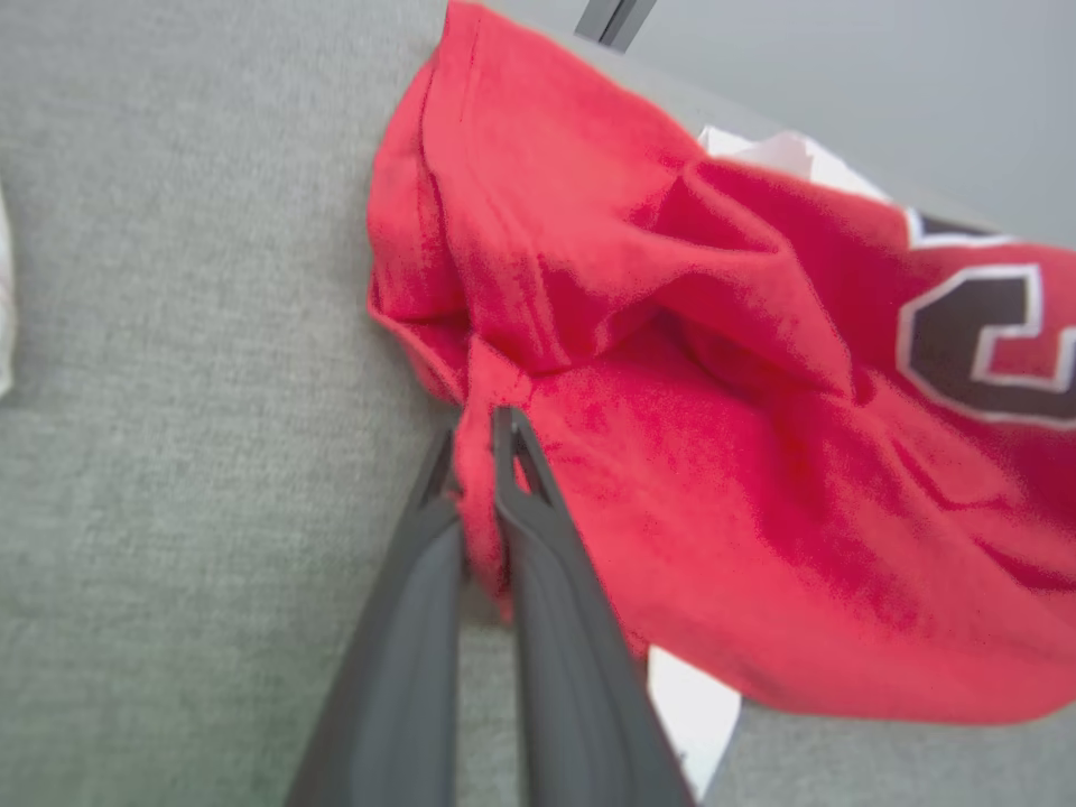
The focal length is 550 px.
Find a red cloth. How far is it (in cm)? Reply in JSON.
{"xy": [886, 522], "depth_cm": 13.3}
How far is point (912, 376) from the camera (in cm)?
14.5
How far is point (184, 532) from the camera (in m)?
0.10
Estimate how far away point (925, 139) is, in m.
0.66
